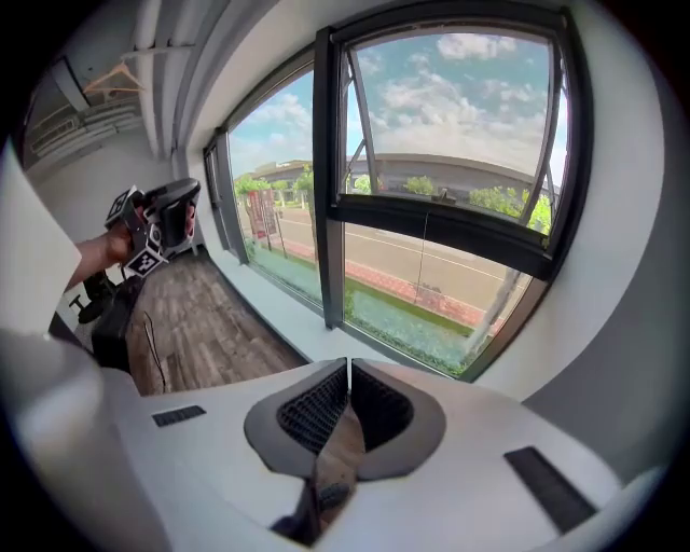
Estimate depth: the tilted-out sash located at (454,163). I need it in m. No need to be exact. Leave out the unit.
0.41

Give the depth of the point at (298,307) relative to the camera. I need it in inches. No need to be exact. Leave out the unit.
51

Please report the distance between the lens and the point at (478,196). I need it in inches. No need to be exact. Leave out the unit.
16

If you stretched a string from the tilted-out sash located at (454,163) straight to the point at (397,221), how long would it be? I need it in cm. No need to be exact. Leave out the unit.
28

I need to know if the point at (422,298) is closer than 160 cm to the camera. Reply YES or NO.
YES.

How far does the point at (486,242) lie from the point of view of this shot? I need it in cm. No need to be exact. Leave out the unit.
40

